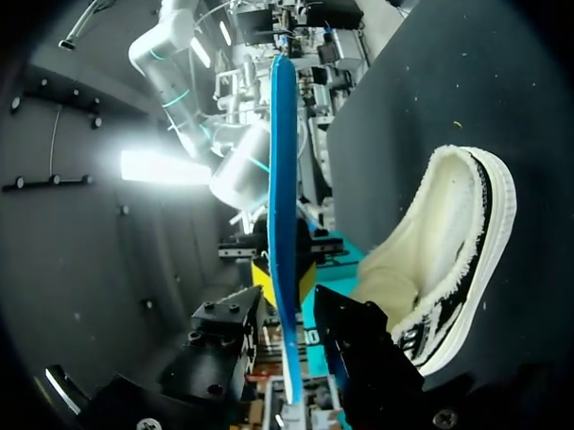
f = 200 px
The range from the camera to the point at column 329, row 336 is 73 mm.
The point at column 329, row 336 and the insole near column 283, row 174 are 72 mm apart.
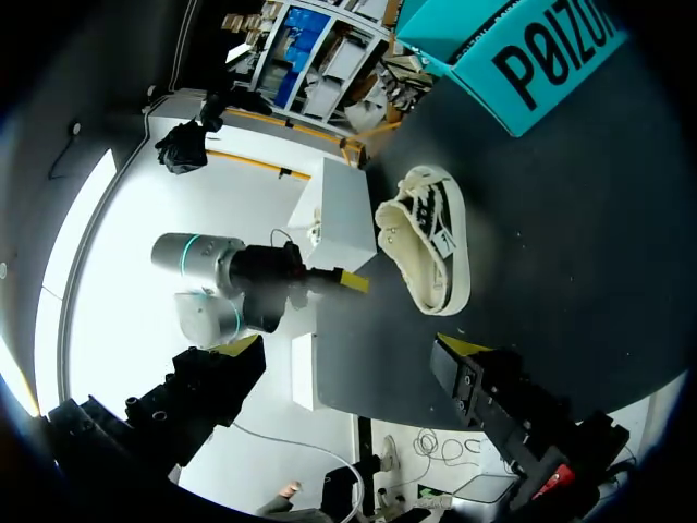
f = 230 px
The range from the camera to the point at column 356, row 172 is 647 mm.
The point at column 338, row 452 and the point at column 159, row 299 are 1769 mm apart.
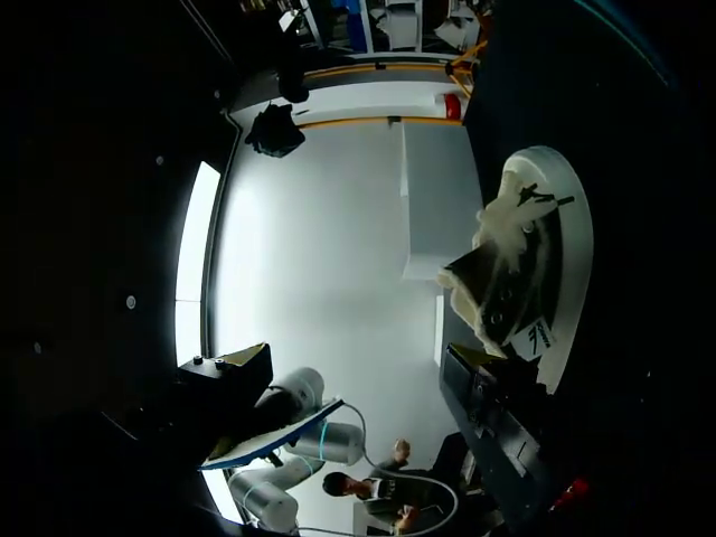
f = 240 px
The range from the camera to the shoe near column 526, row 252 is 144 mm.
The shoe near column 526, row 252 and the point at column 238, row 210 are 2249 mm apart.
